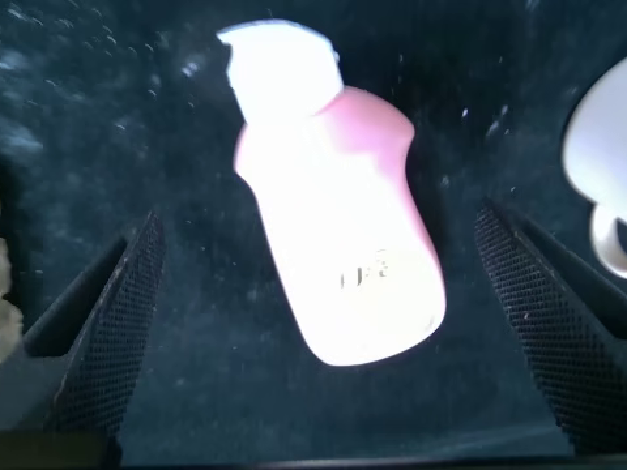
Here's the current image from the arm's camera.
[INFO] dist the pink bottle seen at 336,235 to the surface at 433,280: 4 cm.
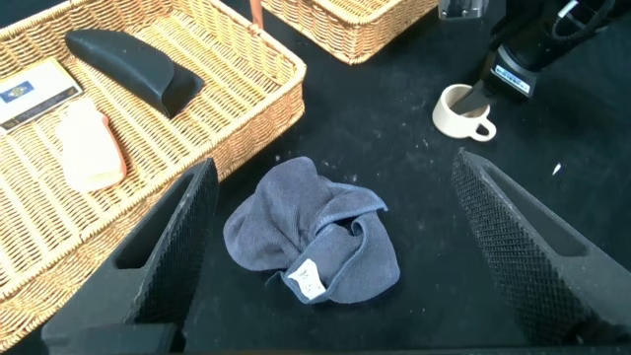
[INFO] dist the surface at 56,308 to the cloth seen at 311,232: 24 cm.
